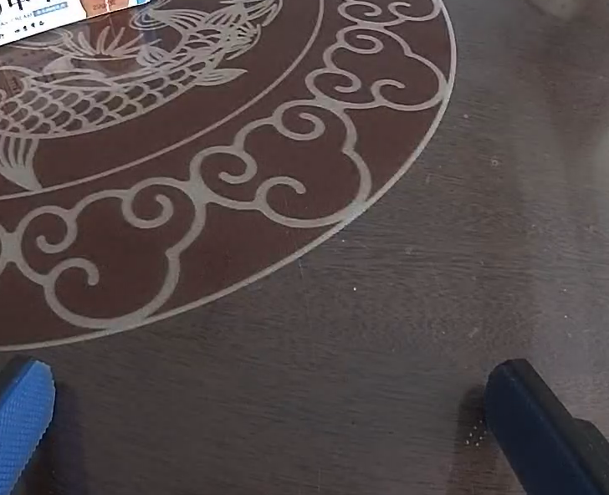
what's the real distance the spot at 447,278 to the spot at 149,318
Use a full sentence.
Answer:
The spot at 447,278 and the spot at 149,318 are 79 millimetres apart.
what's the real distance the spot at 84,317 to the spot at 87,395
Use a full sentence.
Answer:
The spot at 84,317 and the spot at 87,395 are 22 millimetres apart.
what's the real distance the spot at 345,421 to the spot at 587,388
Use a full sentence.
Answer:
The spot at 345,421 and the spot at 587,388 are 67 millimetres apart.
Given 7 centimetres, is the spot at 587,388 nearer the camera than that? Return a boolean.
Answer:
false
